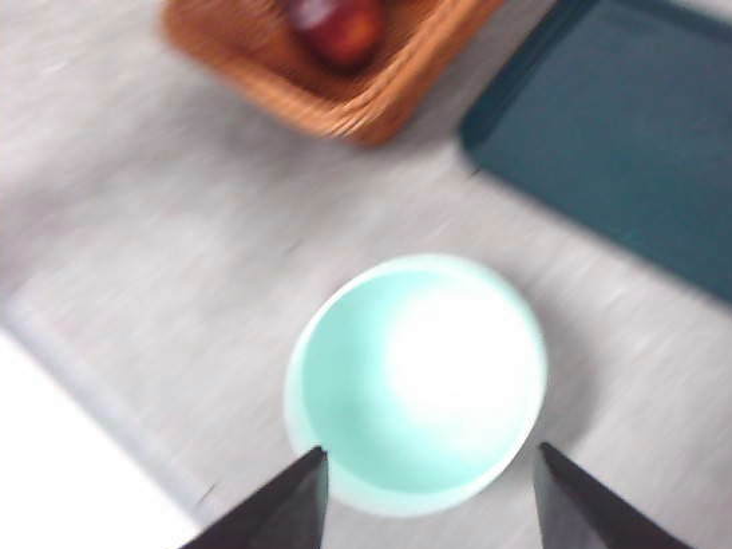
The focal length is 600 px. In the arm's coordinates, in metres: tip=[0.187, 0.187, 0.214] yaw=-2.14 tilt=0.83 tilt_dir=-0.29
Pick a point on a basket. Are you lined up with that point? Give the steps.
Basket: pixel (244, 39)
Spot straight below the gripper: (542, 539)
Offset right in the image: about -0.184 m
Offset up in the image: about 0.338 m
Image right, in the arm's axes = (cos(yaw), sin(yaw)) = (cos(-2.14), sin(-2.14)) = (-0.539, -0.842)
Image up, in the arm's axes = (-sin(yaw), cos(yaw)) = (0.842, -0.539)
Move = offset right * image right + offset up * image up = -0.184 * (-0.539, -0.842) + 0.338 * (0.842, -0.539) = (0.384, -0.027) m
Target = tip + move = (0.187, 0.187) + (0.384, -0.027) = (0.571, 0.160) m
Distance to move = sqrt(0.384^2 + (-0.027)^2) = 0.385 m
Lined up (within 0.02 m)? 0.385 >= 0.02, so no
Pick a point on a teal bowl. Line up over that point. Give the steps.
Teal bowl: pixel (415, 374)
Spot straight below the gripper: (542, 539)
Offset right in the image: about -0.064 m
Offset up in the image: about 0.087 m
Image right, in the arm's axes = (cos(yaw), sin(yaw)) = (cos(-2.14), sin(-2.14)) = (-0.539, -0.842)
Image up, in the arm's axes = (-sin(yaw), cos(yaw)) = (0.842, -0.539)
Move = offset right * image right + offset up * image up = -0.064 * (-0.539, -0.842) + 0.087 * (0.842, -0.539) = (0.108, 0.007) m
Target = tip + move = (0.187, 0.187) + (0.108, 0.007) = (0.295, 0.194) m
Distance to move = sqrt(0.108^2 + 0.007^2) = 0.108 m
Lined up already (within 0.02 m)? 0.108 >= 0.02, so no
